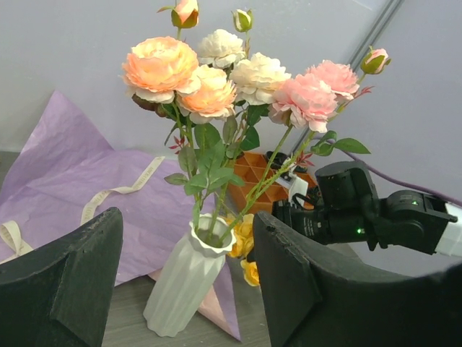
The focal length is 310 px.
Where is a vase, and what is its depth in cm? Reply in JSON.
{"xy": [196, 260], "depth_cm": 43.1}
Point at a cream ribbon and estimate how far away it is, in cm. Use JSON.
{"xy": [9, 231], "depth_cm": 56.6}
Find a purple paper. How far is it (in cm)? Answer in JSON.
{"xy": [68, 165], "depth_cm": 77.8}
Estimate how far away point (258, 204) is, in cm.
87.8
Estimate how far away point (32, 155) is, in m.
0.666
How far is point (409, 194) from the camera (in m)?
0.434
